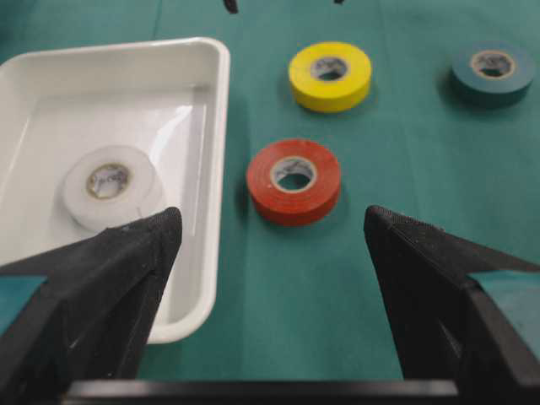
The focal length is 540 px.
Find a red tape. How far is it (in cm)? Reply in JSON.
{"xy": [285, 207], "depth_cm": 40.8}
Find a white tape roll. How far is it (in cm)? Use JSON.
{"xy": [113, 189], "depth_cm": 44.5}
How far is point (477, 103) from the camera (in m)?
0.471
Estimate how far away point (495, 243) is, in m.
0.392
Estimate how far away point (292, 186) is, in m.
0.440
